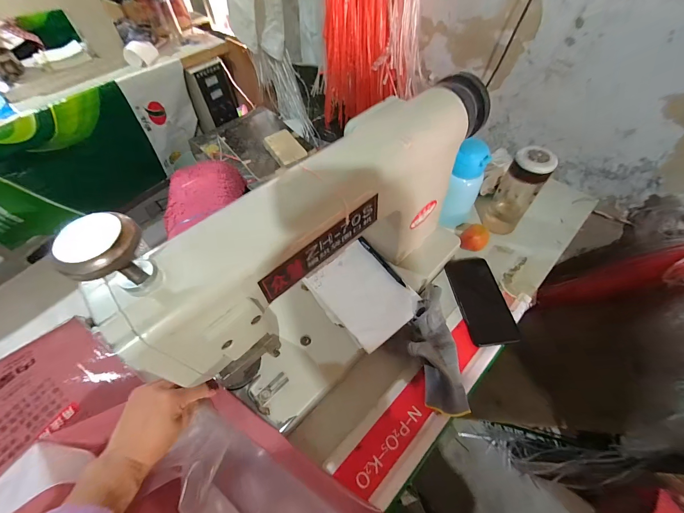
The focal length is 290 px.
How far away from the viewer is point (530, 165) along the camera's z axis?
1.593ft

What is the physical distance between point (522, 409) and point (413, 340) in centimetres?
60.4

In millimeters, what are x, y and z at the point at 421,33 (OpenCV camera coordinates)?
(217, -611, 792)

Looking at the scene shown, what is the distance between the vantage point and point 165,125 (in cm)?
129.8

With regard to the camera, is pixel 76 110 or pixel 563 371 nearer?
pixel 563 371

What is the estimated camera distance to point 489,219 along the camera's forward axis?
0.61 meters

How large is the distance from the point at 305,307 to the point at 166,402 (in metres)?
0.22

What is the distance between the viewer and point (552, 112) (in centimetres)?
68.9

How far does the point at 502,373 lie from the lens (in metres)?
0.87

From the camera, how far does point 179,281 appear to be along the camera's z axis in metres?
0.24

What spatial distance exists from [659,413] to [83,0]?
2145mm

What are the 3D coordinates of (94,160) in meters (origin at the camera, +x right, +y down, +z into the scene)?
(-1.047, -0.405, 1.225)

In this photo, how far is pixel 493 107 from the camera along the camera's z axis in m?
0.79

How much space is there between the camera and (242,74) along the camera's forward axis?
5.327ft

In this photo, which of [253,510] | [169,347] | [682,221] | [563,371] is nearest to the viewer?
[169,347]

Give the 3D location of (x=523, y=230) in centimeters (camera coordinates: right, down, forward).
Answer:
(39.6, -5.6, 63.1)

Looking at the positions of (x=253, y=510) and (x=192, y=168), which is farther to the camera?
(x=192, y=168)

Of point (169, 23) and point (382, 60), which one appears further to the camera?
point (169, 23)

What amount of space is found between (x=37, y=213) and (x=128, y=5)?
907mm

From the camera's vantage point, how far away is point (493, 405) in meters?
0.90

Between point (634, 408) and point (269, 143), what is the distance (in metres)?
1.42

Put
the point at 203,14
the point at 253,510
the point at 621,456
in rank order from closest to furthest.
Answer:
the point at 253,510, the point at 621,456, the point at 203,14

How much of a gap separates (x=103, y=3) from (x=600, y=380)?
2.11 meters
